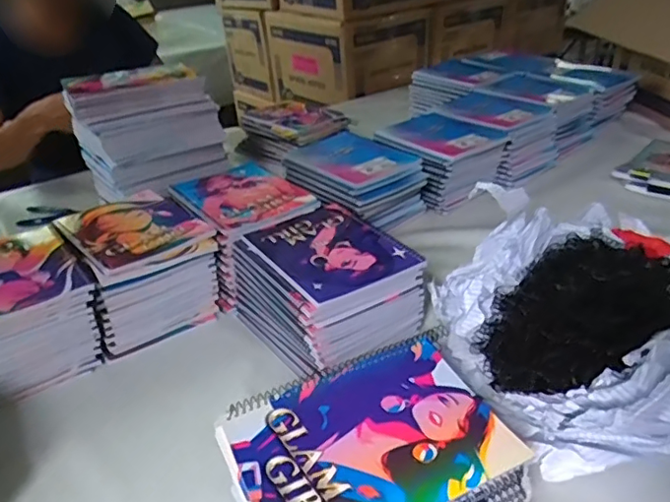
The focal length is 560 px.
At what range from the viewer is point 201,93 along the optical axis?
0.888m

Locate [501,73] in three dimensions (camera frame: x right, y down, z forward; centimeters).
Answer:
(40.4, -43.3, 135.2)

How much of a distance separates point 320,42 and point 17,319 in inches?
49.64

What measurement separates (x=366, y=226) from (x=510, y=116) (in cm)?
50.6

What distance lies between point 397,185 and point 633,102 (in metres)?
0.763

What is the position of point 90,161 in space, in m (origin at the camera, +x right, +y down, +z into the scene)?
(-0.417, -0.152, 0.946)

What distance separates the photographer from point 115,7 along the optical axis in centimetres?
132.9

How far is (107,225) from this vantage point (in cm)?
74.9

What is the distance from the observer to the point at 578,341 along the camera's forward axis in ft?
1.744

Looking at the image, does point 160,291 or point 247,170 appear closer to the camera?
point 160,291

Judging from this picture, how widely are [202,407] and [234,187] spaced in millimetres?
369

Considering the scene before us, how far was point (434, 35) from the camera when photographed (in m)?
1.726

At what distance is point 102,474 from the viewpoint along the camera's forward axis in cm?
54.2

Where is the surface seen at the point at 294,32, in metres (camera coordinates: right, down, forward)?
(-0.126, -0.671, 1.708)

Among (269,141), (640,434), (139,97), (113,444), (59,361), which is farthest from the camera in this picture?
(269,141)

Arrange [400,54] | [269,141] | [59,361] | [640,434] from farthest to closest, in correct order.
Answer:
[400,54], [269,141], [59,361], [640,434]

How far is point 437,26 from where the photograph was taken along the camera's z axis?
1.703 meters

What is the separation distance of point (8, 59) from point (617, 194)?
4.146 feet

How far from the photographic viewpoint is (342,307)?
1.951 ft

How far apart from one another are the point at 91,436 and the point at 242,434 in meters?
0.244

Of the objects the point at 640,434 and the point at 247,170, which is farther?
the point at 247,170

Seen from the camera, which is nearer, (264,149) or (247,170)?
(247,170)

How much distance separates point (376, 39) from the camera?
1.595m
